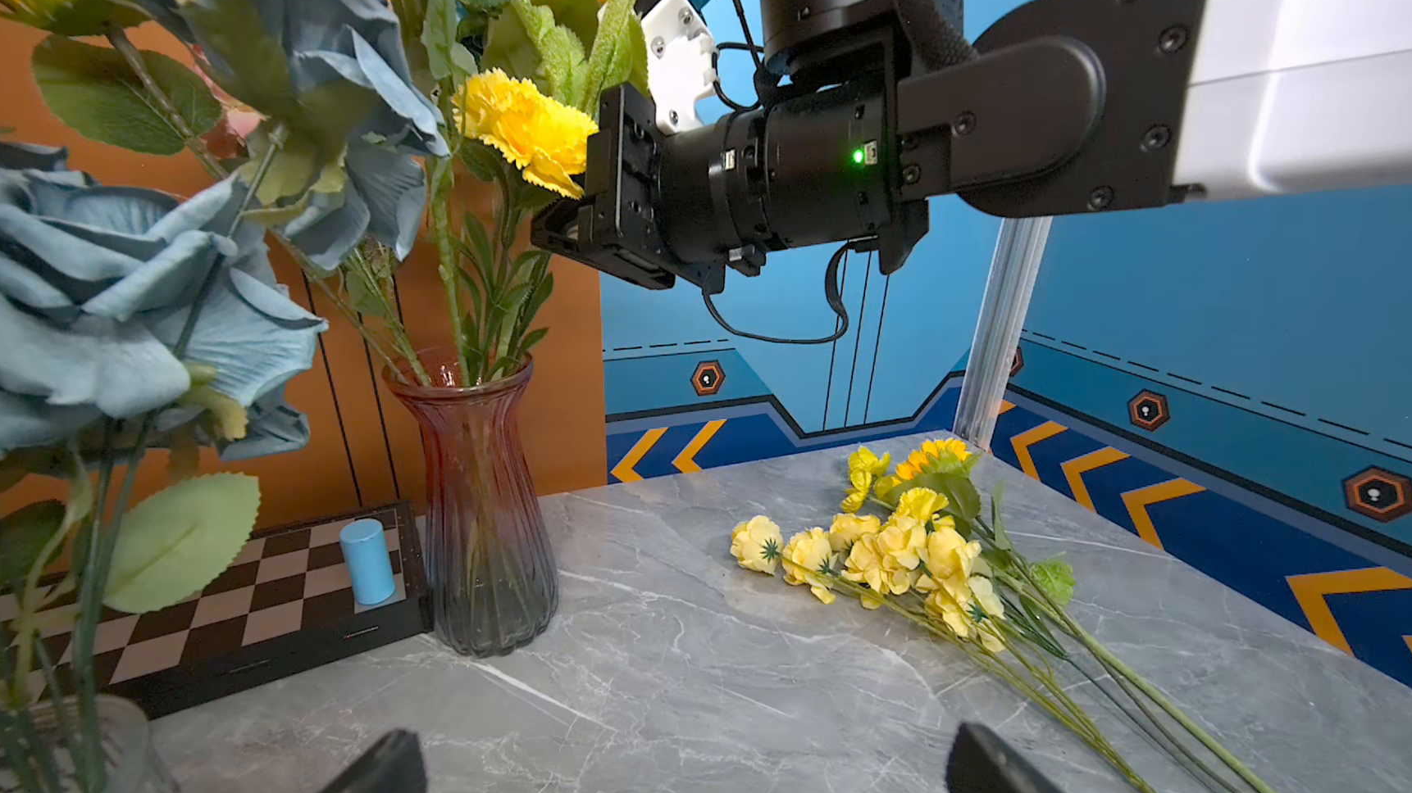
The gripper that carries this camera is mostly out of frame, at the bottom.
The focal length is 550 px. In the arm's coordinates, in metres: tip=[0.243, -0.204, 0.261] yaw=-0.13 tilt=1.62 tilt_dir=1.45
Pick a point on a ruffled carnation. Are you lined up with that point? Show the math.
Ruffled carnation: at (528, 127)
Going straight down, the gripper lands: below the image
Offset right in the image ≈ -0.080 m
Offset up in the image ≈ 0.214 m
Image right, in the arm's axes = (cos(yaw), sin(yaw)) = (cos(-0.13), sin(-0.13)) = (0.992, -0.130)
Image up, in the arm's axes = (-sin(yaw), cos(yaw)) = (0.130, 0.992)
Move = offset right × image right + offset up × image up = -0.080 × (0.992, -0.130) + 0.214 × (0.130, 0.992) = (-0.052, 0.223) m
Goal = tip + move = (0.243, -0.204) + (-0.052, 0.223) = (0.191, 0.019) m
Length of the move = √((-0.052)² + 0.223²) = 0.229 m
Lined up (within 0.02 m)? 0.229 ≥ 0.02, so no
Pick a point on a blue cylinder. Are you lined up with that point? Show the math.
Blue cylinder: at (368, 561)
Going straight down, the gripper lands: below the image
Offset right in the image ≈ -0.235 m
Offset up in the image ≈ 0.284 m
Image right, in the arm's axes = (cos(yaw), sin(yaw)) = (cos(-0.13), sin(-0.13)) = (0.992, -0.130)
Image up, in the arm's axes = (-sin(yaw), cos(yaw)) = (0.130, 0.992)
Move = offset right × image right + offset up × image up = -0.235 × (0.992, -0.130) + 0.284 × (0.130, 0.992) = (-0.196, 0.312) m
Goal = tip + move = (0.243, -0.204) + (-0.196, 0.312) = (0.047, 0.108) m
Length of the move = √((-0.196)² + 0.312²) = 0.368 m
Lined up (within 0.02 m)? 0.368 ≥ 0.02, so no
